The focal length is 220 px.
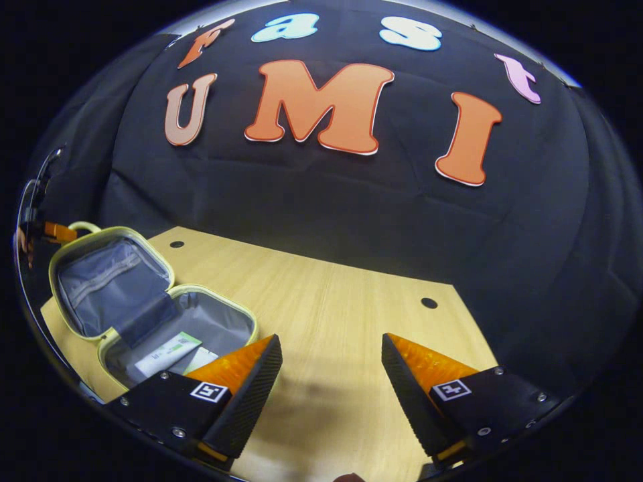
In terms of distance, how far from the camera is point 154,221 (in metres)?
0.71

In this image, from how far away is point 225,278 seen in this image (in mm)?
509

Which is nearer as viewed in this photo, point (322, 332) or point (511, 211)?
point (322, 332)

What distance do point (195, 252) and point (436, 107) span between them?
0.83 m

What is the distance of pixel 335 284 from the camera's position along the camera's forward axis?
1.830 ft

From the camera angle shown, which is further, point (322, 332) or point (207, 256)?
point (207, 256)

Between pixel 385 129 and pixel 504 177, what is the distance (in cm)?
37.0

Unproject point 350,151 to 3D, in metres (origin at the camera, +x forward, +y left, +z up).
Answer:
(0.483, -0.069, 0.248)

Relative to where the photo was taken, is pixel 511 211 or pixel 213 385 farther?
pixel 511 211

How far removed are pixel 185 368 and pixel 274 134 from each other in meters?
0.61

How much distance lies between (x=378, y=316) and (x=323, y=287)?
16.2 centimetres

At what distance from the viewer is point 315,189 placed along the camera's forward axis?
0.55m

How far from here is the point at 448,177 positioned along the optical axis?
0.46m

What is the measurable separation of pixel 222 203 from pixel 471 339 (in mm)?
842

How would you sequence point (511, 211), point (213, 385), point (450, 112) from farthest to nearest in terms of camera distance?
point (511, 211)
point (450, 112)
point (213, 385)

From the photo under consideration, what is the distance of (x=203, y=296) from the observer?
1.168 ft

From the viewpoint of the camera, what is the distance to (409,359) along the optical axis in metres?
0.10

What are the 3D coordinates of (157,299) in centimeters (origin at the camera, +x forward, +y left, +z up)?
(28.9, 29.5, -11.5)

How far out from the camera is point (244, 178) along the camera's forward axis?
0.58 m

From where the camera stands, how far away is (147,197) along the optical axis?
2.231ft

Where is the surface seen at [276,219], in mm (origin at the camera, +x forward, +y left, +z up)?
(626, 134, 71)

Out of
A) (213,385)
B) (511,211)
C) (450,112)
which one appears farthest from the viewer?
(511,211)

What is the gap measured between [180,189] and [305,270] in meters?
0.56
